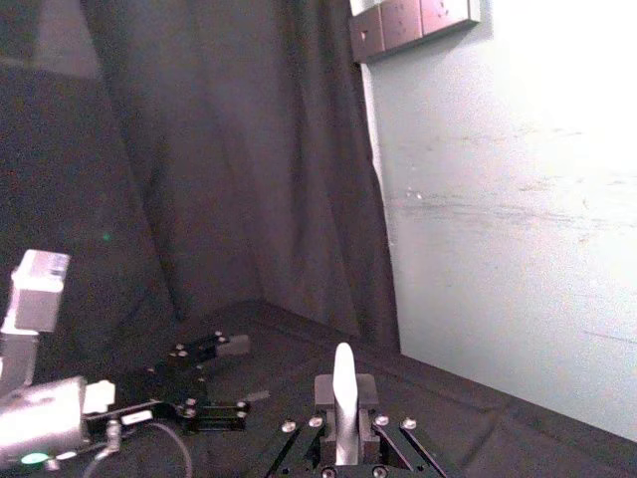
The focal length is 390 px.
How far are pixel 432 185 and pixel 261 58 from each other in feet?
1.442

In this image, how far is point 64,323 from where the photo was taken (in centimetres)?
71.5

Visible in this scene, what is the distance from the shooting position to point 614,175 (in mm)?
575

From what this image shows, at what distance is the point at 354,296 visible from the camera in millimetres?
944

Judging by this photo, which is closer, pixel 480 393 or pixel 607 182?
pixel 480 393

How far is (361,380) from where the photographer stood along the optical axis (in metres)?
0.149

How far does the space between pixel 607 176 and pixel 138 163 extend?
0.789 meters

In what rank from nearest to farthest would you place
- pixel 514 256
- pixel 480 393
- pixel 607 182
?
pixel 480 393 < pixel 607 182 < pixel 514 256

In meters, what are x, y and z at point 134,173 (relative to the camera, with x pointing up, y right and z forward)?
(0.124, -0.344, 0.734)

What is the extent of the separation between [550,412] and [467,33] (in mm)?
608

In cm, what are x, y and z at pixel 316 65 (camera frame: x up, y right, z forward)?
(37.4, -0.4, 83.5)

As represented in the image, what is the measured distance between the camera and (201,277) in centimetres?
84.2

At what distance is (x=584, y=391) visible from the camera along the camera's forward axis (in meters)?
0.685

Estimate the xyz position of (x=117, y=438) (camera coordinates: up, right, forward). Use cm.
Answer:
(-16.2, -16.3, 31.7)

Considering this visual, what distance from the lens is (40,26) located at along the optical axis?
624 millimetres

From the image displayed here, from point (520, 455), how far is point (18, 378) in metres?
0.432

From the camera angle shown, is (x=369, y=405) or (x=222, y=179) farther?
(x=222, y=179)

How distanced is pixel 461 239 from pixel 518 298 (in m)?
0.152

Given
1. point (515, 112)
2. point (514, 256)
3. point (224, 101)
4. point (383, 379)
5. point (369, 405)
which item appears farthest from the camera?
point (224, 101)

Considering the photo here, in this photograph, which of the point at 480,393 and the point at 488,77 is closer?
the point at 480,393

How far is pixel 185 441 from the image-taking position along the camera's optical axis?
1.499ft

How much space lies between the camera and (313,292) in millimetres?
936

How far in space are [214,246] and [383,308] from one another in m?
0.416
